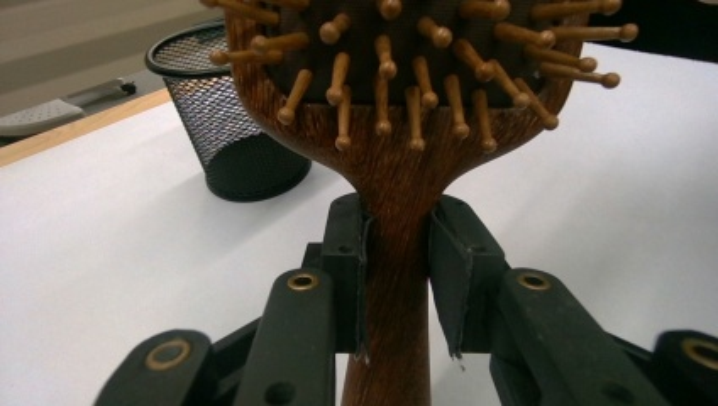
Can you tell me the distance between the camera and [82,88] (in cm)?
119.3

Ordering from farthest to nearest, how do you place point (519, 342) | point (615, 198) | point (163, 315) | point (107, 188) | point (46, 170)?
point (46, 170) > point (107, 188) > point (615, 198) > point (163, 315) > point (519, 342)

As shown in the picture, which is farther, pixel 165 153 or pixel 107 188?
pixel 165 153

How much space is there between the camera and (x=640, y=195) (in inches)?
9.35

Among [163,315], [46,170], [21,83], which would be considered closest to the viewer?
[163,315]

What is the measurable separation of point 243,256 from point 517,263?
162 millimetres

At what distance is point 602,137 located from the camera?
0.947 ft

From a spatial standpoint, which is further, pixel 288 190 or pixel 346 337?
pixel 288 190

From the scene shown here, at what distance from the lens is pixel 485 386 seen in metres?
0.159

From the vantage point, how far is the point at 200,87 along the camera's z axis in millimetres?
205

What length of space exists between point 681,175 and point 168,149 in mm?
397

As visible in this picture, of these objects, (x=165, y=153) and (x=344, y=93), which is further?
(x=165, y=153)

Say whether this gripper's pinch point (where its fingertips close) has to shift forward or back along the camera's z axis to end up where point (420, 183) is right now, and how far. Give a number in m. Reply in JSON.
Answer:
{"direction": "back", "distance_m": 0.031}

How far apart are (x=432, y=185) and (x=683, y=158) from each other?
28.2 centimetres

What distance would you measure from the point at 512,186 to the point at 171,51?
0.244 metres

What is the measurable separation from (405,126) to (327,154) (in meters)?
0.018

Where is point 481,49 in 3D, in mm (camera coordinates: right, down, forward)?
(23, -29, 70)

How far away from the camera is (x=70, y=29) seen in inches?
43.27

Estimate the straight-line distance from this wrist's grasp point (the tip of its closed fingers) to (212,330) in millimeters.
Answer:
129

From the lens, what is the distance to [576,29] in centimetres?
6.8

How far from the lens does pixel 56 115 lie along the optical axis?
153.5cm

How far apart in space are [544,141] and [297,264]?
216mm

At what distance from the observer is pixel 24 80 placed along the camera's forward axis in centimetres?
108.6

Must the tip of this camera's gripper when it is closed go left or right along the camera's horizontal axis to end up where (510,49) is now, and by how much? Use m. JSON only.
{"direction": "right", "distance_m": 0.020}

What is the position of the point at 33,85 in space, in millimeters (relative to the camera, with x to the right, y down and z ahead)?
(-987, -356, 1103)

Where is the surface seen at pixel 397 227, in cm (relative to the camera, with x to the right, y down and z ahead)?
(0.9, 0.6, 8.7)

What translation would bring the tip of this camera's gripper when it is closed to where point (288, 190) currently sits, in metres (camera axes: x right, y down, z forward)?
(-0.061, -0.017, 0.156)
